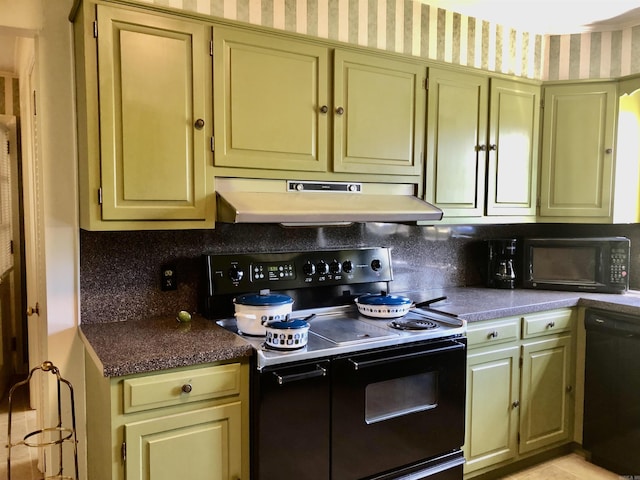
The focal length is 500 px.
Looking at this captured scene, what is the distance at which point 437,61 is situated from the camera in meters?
2.52

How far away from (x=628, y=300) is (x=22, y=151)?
3889mm

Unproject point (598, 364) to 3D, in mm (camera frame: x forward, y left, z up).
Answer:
(2645, -1462, -654)

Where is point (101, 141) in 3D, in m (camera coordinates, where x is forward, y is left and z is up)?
(1.80, 0.78, 0.35)

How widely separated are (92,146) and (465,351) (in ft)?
5.61

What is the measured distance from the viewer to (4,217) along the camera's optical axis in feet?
12.2

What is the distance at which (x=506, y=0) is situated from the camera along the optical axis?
8.47 ft

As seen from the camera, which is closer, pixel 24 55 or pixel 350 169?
pixel 350 169

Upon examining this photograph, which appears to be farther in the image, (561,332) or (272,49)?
(561,332)

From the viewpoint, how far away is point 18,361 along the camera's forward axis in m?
4.08

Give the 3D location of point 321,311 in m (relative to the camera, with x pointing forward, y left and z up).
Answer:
(2.43, -0.01, -0.34)

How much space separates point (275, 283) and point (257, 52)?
100 centimetres

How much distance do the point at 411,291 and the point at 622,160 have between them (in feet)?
4.70

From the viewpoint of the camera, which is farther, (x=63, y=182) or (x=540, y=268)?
(x=540, y=268)

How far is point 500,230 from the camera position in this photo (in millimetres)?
3256

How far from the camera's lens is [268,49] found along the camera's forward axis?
2.08 meters

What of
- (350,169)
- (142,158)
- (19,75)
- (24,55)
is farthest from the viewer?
(19,75)

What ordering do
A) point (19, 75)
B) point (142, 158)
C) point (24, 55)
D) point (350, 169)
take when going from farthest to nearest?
point (19, 75) > point (24, 55) > point (350, 169) > point (142, 158)

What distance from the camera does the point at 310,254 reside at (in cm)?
242

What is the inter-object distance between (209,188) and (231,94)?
1.27 feet

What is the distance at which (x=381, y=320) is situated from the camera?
2.31 m

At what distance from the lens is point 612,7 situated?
269 cm

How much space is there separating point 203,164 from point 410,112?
3.49ft
